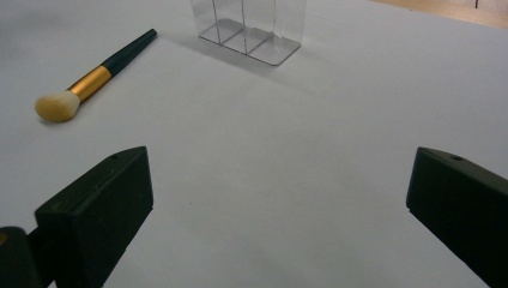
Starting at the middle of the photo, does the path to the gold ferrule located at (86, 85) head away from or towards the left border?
towards

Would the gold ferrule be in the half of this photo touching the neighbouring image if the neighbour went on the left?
yes

